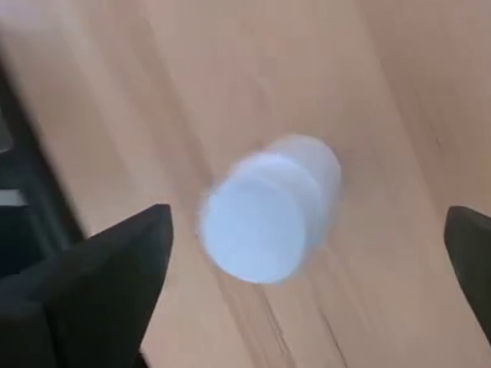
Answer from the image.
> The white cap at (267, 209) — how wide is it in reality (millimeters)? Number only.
36
